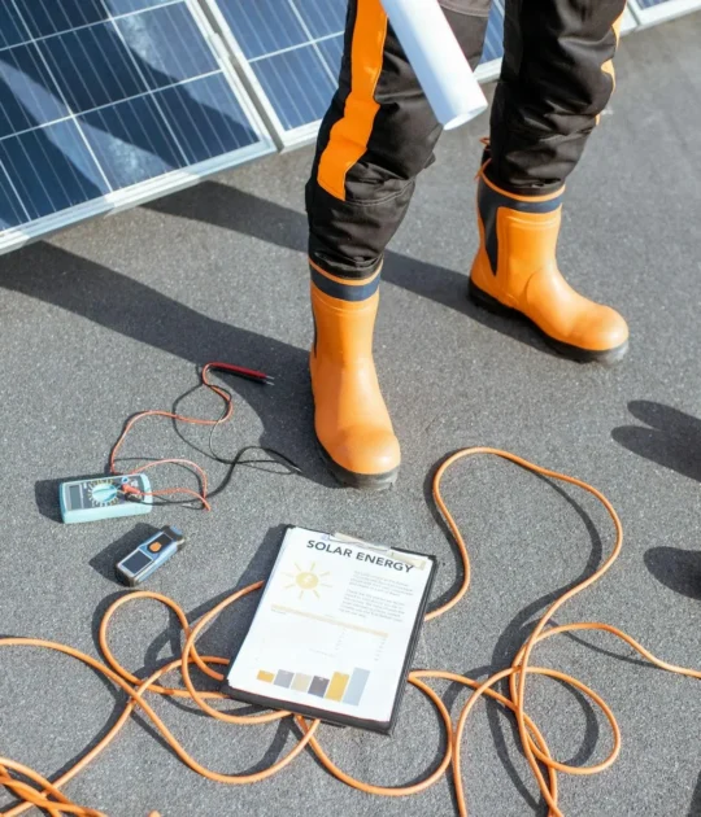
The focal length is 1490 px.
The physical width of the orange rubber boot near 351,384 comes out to 0.10m.
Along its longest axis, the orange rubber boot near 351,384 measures 0.31m.
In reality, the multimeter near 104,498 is 0.06m wide.
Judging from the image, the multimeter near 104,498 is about 0.13m long.
